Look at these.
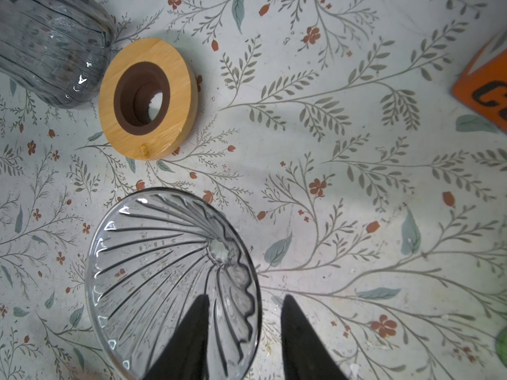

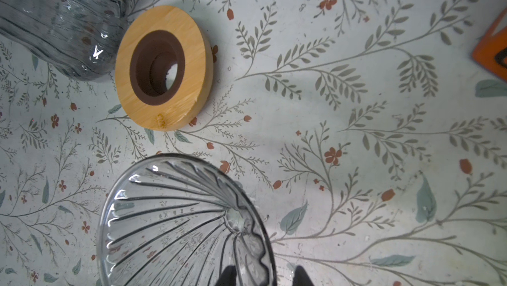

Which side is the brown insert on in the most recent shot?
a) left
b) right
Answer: a
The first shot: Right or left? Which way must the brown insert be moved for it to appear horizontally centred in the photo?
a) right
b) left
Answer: a
